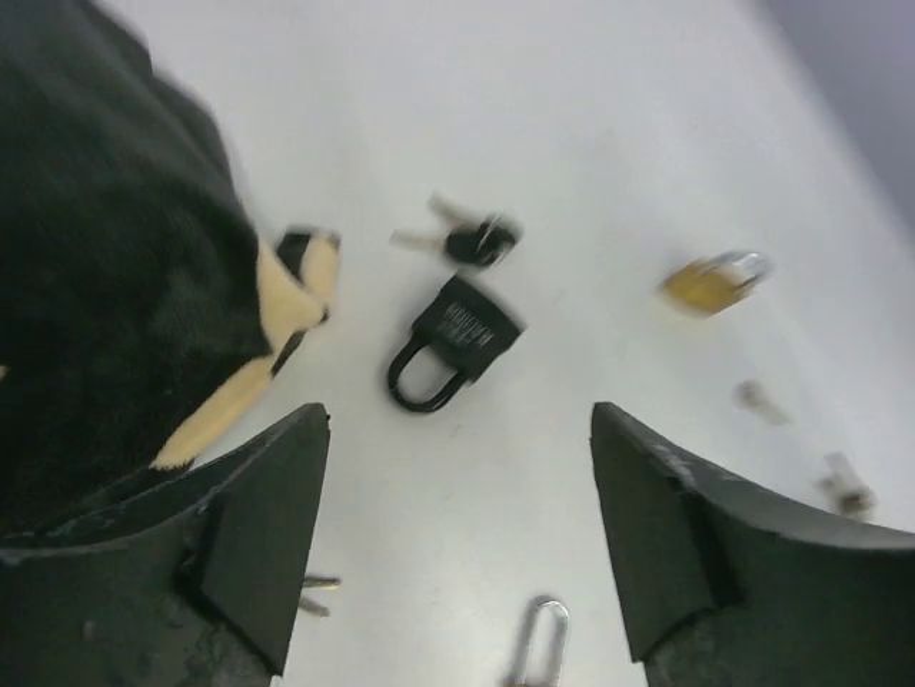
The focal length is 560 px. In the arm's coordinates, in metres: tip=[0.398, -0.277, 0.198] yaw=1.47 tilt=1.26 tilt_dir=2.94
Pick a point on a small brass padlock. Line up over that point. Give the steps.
Small brass padlock: at (719, 282)
Spot straight below the gripper: (366, 490)
Gap right in the picture ≈ 0.239 m
Gap up in the picture ≈ 0.146 m
Picture right, in the arm's axes = (cos(yaw), sin(yaw)) = (cos(1.47), sin(1.47)) = (0.101, 0.995)
Picture up, in the arm's axes = (-sin(yaw), cos(yaw)) = (-0.995, 0.101)
Move = gap right · picture right + gap up · picture up = 0.239 · (0.101, 0.995) + 0.146 · (-0.995, 0.101) = (-0.121, 0.253) m
New position = tip + move = (0.398, -0.277) + (-0.121, 0.253) = (0.277, -0.024) m
Distance to move = √((-0.121)² + 0.253²) = 0.280 m
Lined up already (within 0.02 m)? 0.280 ≥ 0.02, so no
